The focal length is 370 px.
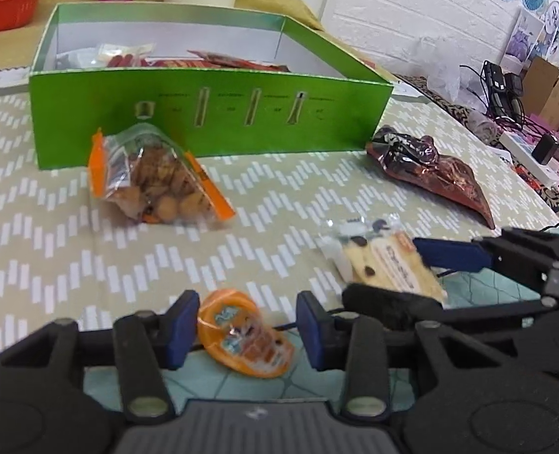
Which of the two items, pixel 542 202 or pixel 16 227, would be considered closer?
pixel 16 227

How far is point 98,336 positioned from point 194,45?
38.4 centimetres

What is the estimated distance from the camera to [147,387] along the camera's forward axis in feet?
0.214

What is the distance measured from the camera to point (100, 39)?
1.081 feet

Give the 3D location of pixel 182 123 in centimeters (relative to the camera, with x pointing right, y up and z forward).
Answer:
(-6.3, 6.8, 23.0)

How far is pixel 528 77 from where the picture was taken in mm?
1177

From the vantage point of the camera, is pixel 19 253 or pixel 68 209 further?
pixel 68 209

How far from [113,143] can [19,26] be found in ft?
1.497

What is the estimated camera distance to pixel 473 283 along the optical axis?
9.42 inches

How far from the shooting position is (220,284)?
0.186 meters

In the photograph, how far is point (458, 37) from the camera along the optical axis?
983mm

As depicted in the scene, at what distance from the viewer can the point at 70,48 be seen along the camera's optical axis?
12.55 inches

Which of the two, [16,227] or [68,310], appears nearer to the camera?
[68,310]

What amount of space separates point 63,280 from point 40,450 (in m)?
0.135

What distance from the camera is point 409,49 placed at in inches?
37.31

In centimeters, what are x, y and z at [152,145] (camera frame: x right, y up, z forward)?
(-6.5, 4.1, 17.9)

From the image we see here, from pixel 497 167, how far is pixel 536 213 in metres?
0.087

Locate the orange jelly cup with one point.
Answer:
(245, 338)
